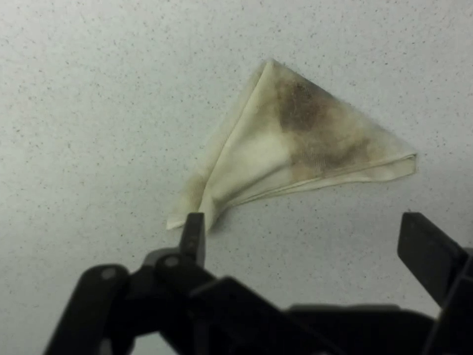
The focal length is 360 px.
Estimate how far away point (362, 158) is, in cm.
36.8
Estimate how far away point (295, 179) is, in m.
0.381
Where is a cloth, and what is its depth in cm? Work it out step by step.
Position in the image: (295, 142)
Endpoints: (258, 69), (291, 192)
Apparent span = √((291 - 258)² + (192 - 69)²) = 127 px
Actual span ≈ 13.5 cm
Distance = focal length × actual span / apparent span = 360 × 13.5 / 127 = 38.3 cm
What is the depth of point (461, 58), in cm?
35.9
